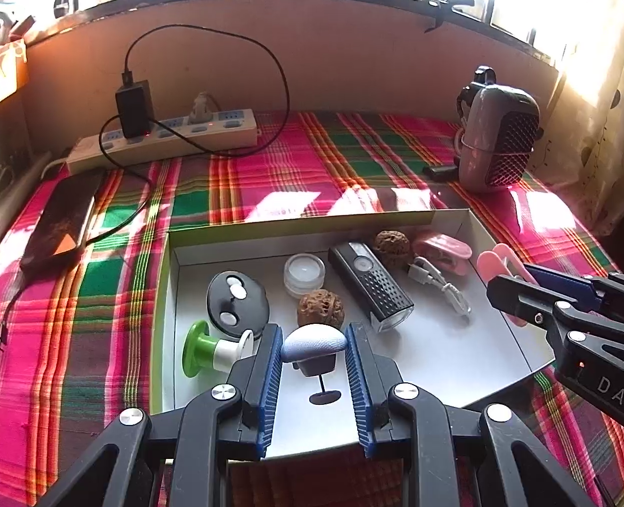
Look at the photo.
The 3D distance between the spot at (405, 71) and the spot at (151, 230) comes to 45.4 centimetres.
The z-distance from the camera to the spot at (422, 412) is 6.8 centimetres.
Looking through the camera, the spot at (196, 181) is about 29.3 centimetres away.
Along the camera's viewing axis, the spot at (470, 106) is 30.1 centimetres out.
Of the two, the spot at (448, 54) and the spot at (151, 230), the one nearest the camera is the spot at (151, 230).
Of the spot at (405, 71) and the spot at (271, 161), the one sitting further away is the spot at (405, 71).
